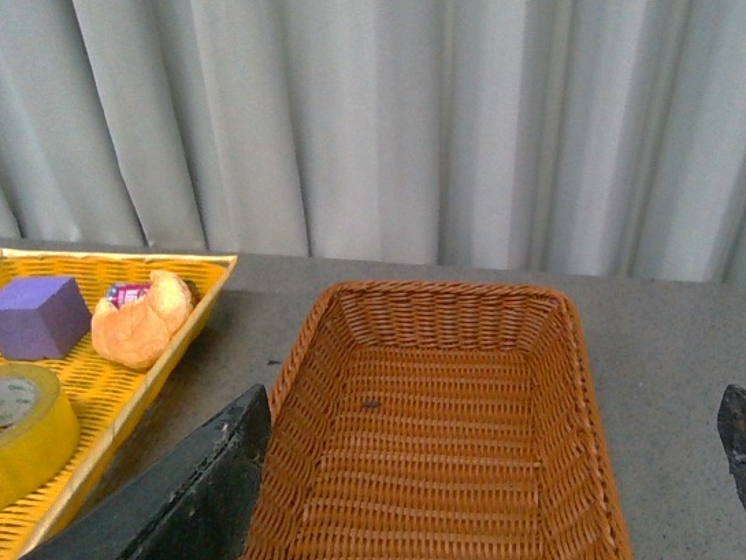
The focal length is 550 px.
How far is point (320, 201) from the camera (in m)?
0.696
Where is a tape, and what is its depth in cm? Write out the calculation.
Pixel: (37, 419)
Opposite edges: (39, 367), (39, 486)
Span in pixels = 486 - 367 = 119 px
Physical span ≈ 9.2 cm
Distance = focal length · physical span / span in pixels = 550 · 9.2 / 119 = 42.5 cm
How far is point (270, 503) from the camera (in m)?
0.354
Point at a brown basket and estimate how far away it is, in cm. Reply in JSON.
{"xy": [435, 464], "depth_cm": 41.5}
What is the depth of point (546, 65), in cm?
60.4
